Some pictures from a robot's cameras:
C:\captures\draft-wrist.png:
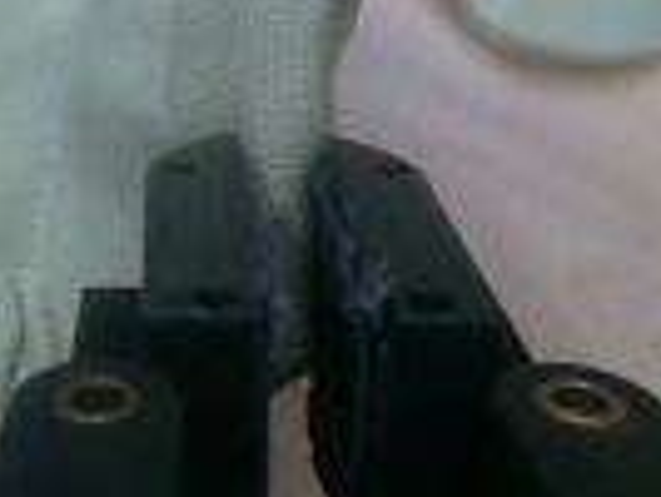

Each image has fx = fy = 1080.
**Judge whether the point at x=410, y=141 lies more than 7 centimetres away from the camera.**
Yes

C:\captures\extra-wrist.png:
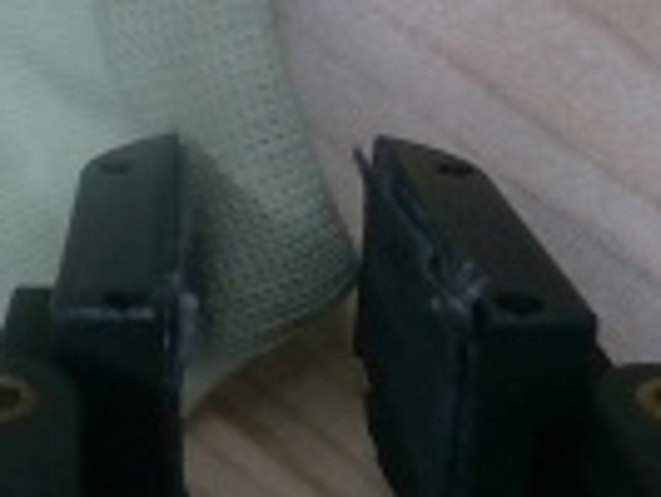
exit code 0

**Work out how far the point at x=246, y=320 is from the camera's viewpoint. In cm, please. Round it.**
10

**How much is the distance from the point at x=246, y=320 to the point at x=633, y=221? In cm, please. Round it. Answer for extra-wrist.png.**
5

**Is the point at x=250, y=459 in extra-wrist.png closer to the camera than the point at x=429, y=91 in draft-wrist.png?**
Yes

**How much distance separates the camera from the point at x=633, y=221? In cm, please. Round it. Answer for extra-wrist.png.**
12

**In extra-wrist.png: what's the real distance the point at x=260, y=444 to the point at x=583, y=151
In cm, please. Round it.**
5

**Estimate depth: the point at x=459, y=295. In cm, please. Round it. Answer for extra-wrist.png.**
8

